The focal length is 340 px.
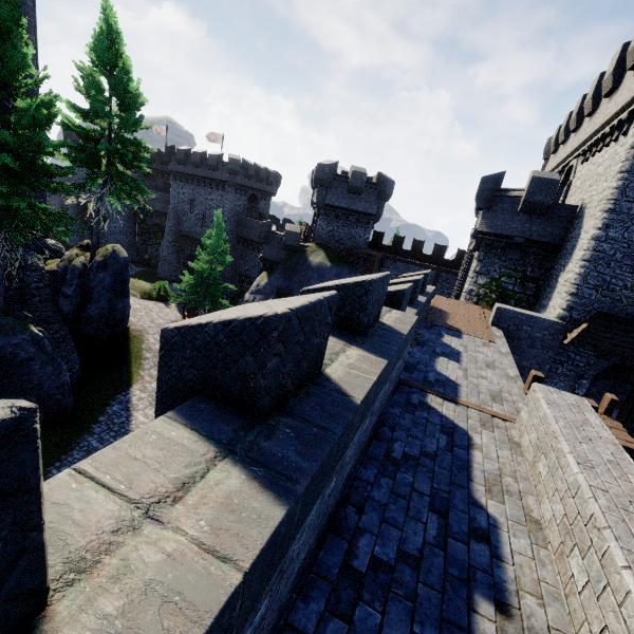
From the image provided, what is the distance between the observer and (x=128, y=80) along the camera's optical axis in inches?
716

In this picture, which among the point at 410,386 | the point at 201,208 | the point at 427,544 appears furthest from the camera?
the point at 201,208

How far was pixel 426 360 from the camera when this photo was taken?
10005mm

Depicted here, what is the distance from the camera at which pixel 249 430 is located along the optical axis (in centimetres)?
277

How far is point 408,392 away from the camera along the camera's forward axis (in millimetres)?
7789

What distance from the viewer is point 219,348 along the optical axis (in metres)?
2.94

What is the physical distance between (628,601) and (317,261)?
90.1ft

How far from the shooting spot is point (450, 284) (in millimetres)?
30650

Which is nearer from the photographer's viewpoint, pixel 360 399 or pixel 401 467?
pixel 360 399

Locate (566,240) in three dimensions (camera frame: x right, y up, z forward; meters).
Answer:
(13.27, 4.05, 17.79)

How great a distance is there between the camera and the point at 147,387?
22.6 m

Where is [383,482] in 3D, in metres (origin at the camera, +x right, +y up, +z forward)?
(0.96, -2.40, 4.86)

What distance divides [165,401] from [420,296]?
12328 mm

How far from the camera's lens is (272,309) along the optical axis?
2.89 m

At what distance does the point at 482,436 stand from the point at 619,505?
2.84 meters

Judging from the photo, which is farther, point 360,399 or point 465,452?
point 465,452

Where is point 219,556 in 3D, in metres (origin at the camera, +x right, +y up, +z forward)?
(-0.51, -1.25, 1.75)

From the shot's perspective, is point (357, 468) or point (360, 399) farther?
point (357, 468)

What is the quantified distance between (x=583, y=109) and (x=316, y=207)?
1939 cm

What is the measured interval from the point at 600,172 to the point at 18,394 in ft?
98.0

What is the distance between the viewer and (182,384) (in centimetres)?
321

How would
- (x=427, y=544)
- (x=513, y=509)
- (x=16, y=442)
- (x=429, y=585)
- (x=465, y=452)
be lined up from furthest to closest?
(x=465, y=452) > (x=513, y=509) > (x=427, y=544) > (x=429, y=585) > (x=16, y=442)

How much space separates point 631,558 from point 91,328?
2584cm
